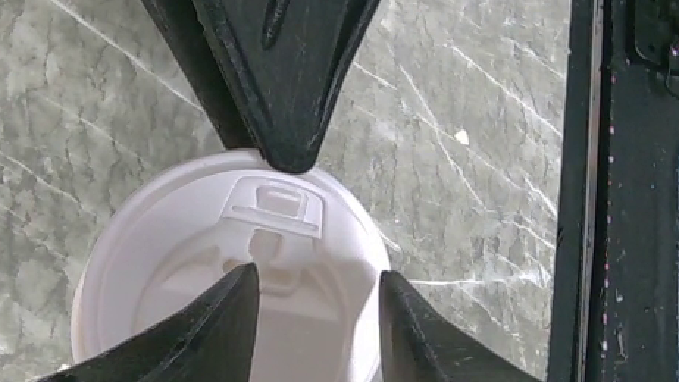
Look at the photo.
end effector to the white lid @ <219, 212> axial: 2.0 cm
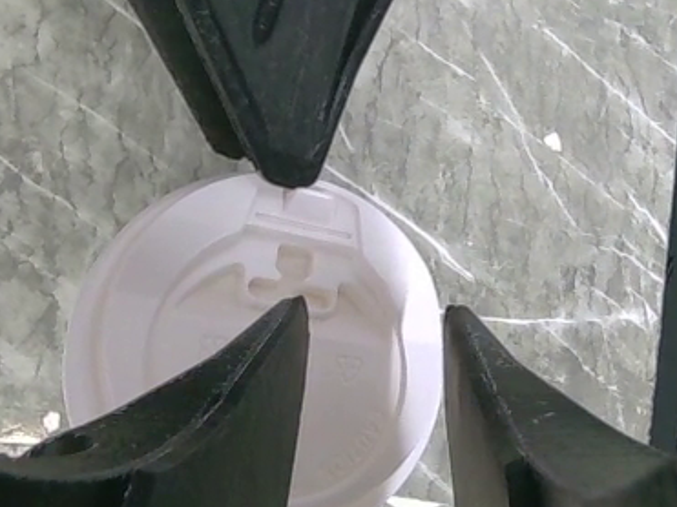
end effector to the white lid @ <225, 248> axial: 2.1 cm
